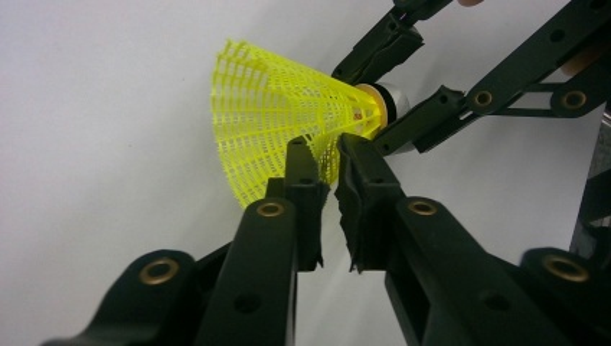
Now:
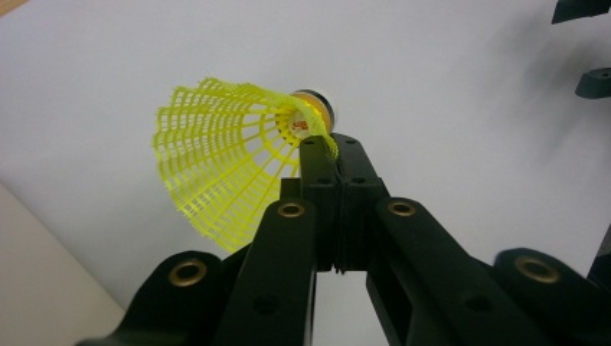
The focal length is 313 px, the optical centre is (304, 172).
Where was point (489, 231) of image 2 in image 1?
[454, 157]
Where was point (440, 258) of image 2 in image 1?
on the gripper
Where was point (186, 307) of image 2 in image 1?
on the gripper
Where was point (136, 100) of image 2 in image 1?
out of view
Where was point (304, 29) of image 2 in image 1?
out of view
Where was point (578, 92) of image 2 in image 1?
out of view
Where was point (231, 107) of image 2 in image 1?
moved
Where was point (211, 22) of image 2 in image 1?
out of view
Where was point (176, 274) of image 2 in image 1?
on the gripper
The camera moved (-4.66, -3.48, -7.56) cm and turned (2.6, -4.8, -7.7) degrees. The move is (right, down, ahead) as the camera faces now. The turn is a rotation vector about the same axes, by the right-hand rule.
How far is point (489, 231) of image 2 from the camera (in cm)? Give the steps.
In image 1: (454, 157)
Lens distortion: small
With the camera's turn undone = (454, 157) rotated by (-2.6, 4.8, 7.7) degrees = (487, 194)
Shift in y = 194 − 231 = -37 px
Pixels from centre = 194 − 172 = 22 px
Depth = (focal length × move down − pixels from centre × move ahead) ÷ shift = (313 × (-3.48) − 22 × (-7.56)) ÷ (-37) = (-1089.24 − (-166.32)) ÷ (-37) = -922.92 ÷ (-37) = 24.9 cm
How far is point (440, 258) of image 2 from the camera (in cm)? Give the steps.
In image 1: it moves with the camera, so can't triangulate
Depth by eye ≈ 6.1 cm
